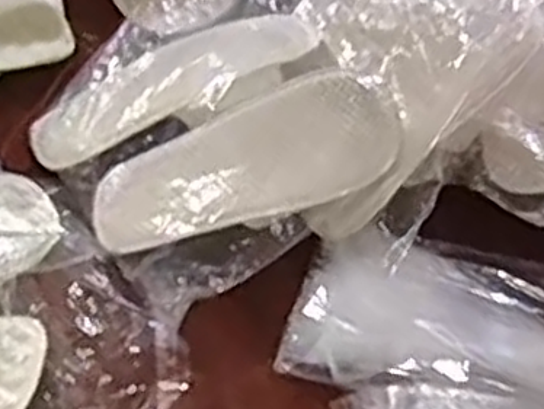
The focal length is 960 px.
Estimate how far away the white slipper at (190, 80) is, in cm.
73.9
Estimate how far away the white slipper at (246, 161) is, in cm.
69.4
